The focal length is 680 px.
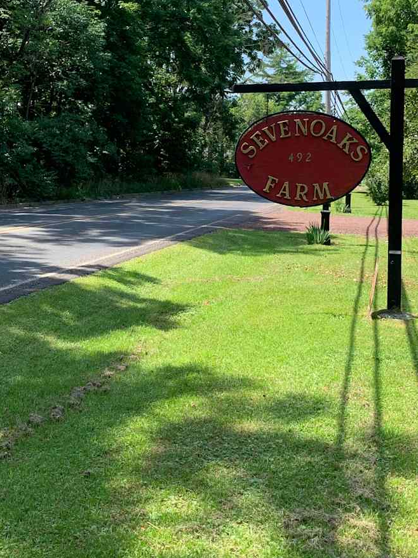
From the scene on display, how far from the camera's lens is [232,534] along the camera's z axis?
10.5 feet

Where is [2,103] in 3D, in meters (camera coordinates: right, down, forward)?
(-7.26, -6.17, 23.35)

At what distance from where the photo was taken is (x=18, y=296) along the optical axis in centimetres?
760

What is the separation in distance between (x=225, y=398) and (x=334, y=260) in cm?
732

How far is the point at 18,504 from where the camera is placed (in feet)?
11.1

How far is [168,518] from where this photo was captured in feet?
10.8

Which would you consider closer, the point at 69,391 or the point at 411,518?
the point at 411,518

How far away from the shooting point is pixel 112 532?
318cm

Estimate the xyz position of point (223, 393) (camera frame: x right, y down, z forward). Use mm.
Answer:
(108, 818, 5034)

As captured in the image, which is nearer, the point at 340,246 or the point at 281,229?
the point at 340,246

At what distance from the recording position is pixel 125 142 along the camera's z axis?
116 feet

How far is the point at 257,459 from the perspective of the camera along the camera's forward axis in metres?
3.98

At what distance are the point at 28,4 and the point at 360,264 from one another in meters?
19.3

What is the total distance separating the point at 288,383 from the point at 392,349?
151 centimetres

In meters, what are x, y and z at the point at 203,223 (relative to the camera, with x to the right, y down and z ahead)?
(-0.14, -1.46, 17.54)

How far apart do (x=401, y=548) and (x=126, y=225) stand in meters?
13.7

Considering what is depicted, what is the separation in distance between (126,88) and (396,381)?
2847 centimetres

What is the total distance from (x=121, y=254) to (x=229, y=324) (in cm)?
451

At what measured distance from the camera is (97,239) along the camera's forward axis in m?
13.2

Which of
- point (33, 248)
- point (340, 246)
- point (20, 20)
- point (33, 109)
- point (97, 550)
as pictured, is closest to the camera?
point (97, 550)

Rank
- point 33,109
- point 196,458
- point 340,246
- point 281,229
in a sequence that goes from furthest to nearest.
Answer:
point 33,109
point 281,229
point 340,246
point 196,458

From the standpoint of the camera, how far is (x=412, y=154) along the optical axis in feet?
45.0

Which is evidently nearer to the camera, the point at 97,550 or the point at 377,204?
the point at 97,550
